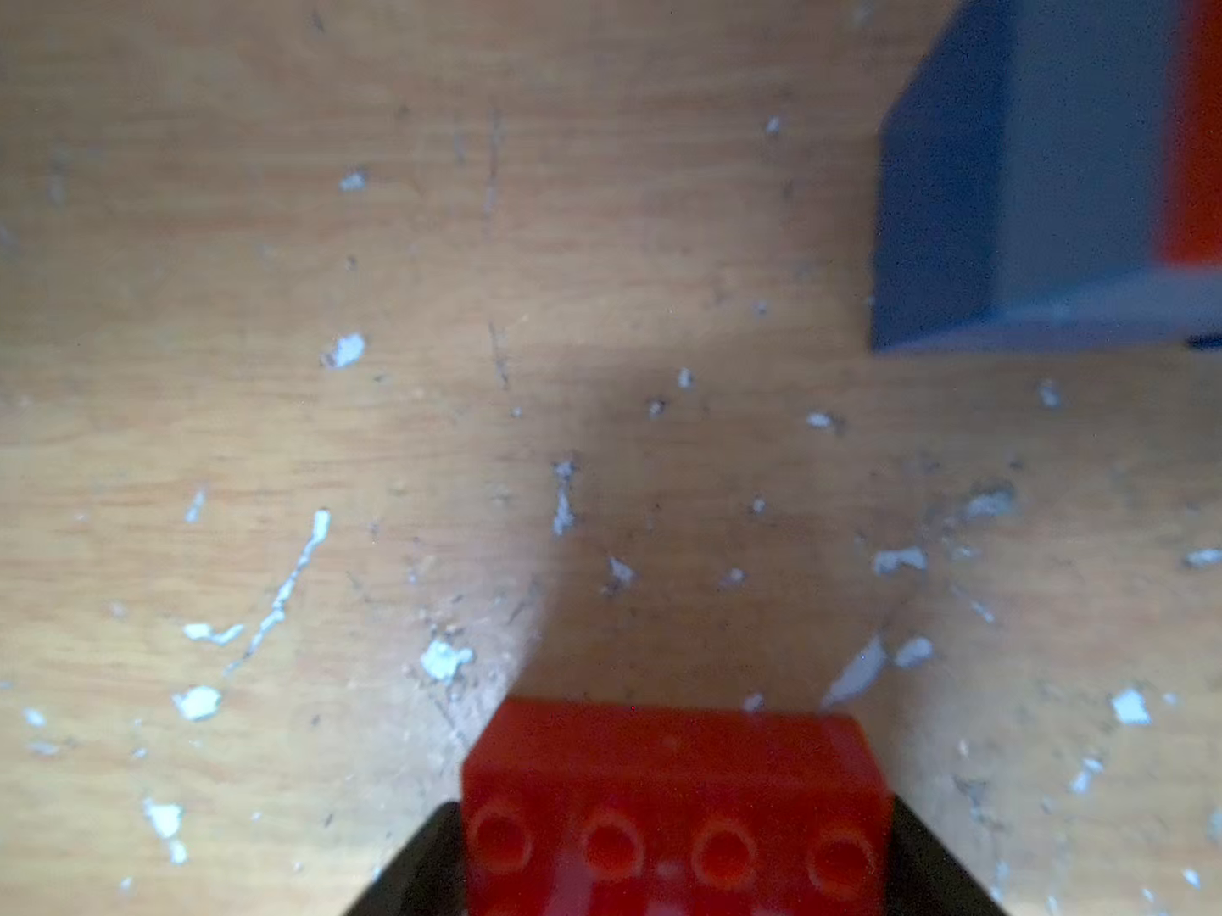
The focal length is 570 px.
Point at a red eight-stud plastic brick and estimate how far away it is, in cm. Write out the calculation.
Location: (680, 839)
Edge pixels: (465, 834), (885, 858)
Apparent size = sqrt((885 - 465)**2 + (858 - 834)**2) = 421 px
True size ~ 5.6 cm
Distance from the camera = focal length * true size / apparent size = 570 * 5.6 / 421 = 7.6 cm
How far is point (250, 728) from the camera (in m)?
0.107
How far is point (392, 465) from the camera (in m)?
0.098
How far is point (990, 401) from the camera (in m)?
0.089
